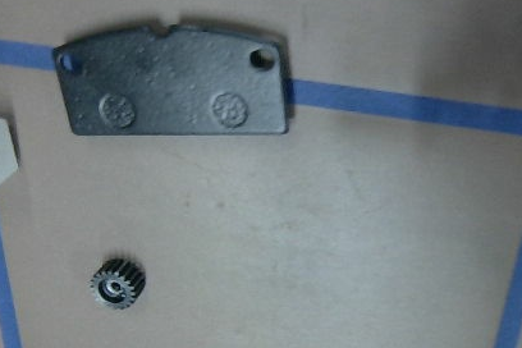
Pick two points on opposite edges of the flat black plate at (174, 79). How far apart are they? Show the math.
Physical size ≈ 4.1 cm
Edge pixels: (173, 24), (173, 134)
Size in pixels = 134 - 24 = 110 px
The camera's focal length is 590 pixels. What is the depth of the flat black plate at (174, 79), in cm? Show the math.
Distance = focal length · physical size / size in pixels = 590 · 4.1 / 110 = 22.0 cm
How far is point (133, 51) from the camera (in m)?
0.219
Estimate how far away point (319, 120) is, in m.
0.233
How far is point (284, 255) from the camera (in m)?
0.262
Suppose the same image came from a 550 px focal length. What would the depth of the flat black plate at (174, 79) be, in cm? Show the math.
Distance = focal length · physical size / size in pixels = 550 · 4.1 / 110 = 20.5 cm
